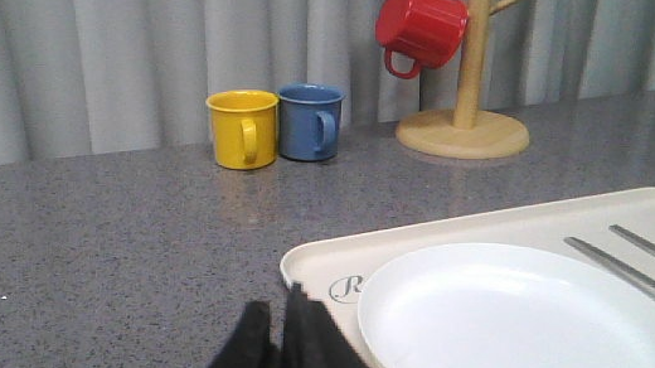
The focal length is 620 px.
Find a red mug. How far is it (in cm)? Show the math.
Position in the image: (420, 23)
Endpoints: (376, 21), (457, 47)
Size in the image = √((457 - 376)² + (47 - 21)²) = 85 px
Real size ≈ 8.9 cm
Distance = focal length × real size / size in the image = 620 × 8.9 / 85 = 64.9 cm
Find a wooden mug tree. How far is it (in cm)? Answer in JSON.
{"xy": [465, 131], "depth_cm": 71.1}
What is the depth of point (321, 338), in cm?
10.1
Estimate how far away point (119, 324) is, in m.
0.402
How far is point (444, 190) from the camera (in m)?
0.590
